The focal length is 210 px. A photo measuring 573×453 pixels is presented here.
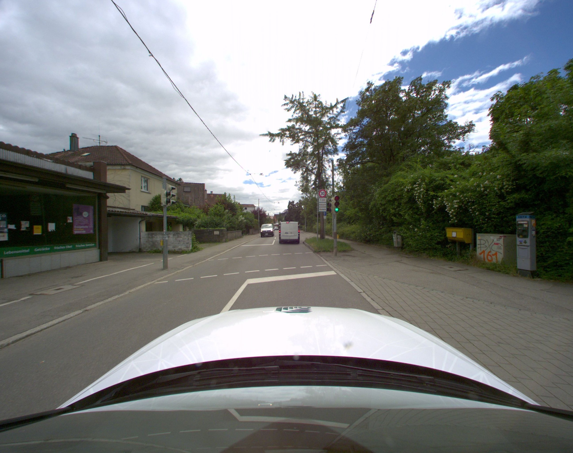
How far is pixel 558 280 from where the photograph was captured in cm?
593

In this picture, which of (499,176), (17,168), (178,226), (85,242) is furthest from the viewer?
(178,226)

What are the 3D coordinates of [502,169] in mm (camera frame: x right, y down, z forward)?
(7336, -1896, 7423)

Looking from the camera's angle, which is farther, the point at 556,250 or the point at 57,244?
the point at 57,244

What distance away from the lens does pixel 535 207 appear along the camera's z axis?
6696 mm

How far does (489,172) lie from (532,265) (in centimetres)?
405

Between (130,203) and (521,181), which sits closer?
(521,181)

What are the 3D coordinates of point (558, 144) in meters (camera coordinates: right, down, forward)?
(7.37, -2.20, 5.90)

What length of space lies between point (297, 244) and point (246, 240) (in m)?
7.95

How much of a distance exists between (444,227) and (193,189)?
136 ft

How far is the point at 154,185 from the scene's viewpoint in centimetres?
2379

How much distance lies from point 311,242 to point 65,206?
13.8 meters

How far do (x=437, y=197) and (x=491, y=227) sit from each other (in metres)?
2.19

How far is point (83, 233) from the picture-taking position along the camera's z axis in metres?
8.96

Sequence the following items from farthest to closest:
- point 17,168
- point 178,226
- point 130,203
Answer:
point 130,203 > point 178,226 > point 17,168

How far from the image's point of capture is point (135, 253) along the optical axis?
1305 centimetres

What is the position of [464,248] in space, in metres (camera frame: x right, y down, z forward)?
(7.44, 0.99, 9.18)

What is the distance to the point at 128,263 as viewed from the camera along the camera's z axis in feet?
30.4

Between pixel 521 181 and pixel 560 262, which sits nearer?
pixel 560 262

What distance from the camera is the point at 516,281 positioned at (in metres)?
5.91

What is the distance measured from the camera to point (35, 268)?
7.26m

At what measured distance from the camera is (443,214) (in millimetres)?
9537

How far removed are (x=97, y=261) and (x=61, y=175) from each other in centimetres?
427
